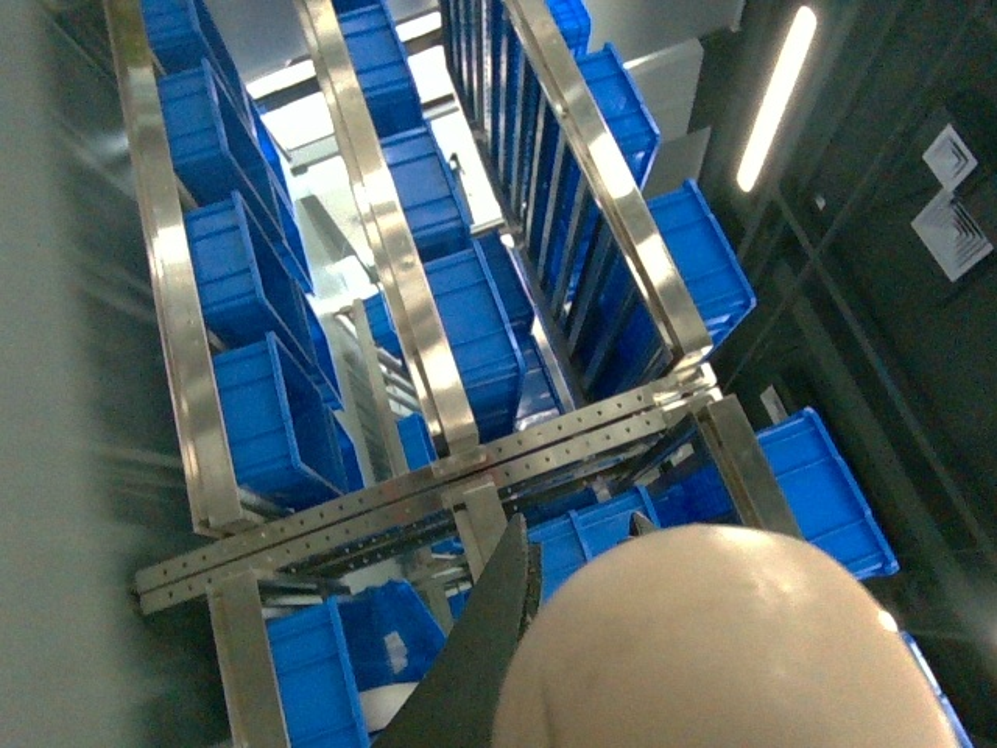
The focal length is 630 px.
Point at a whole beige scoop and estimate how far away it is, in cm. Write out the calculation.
Pixel: (704, 635)
Edge pixels: (525, 636), (898, 636)
Size in pixels = 898 - 525 = 373 px
True size ≈ 4.3 cm
Distance from the camera = focal length · true size / size in pixels = 630 · 4.3 / 373 = 7.3 cm
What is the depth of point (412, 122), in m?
1.776
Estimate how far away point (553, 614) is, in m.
0.078
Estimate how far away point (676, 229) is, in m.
1.516
